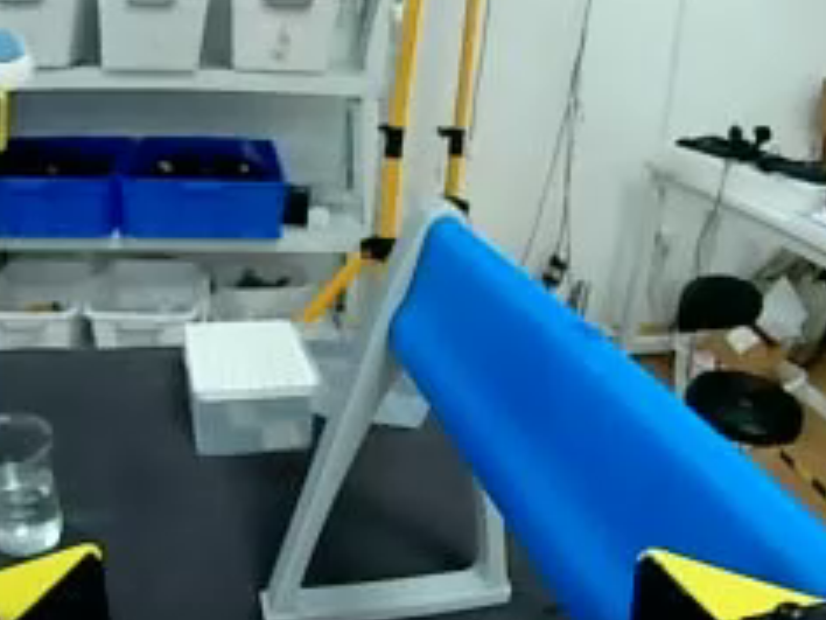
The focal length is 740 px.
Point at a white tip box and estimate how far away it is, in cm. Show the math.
Location: (253, 380)
Endpoints: (189, 391), (321, 382)
Size in the image = √((321 − 189)² + (391 − 382)²) = 132 px
True size ≈ 10.9 cm
Distance from the camera = focal length × true size ÷ size in the image = 740 × 10.9 ÷ 132 = 61.1 cm
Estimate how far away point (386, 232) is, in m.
1.897
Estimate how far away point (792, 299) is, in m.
2.472
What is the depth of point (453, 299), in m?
0.314
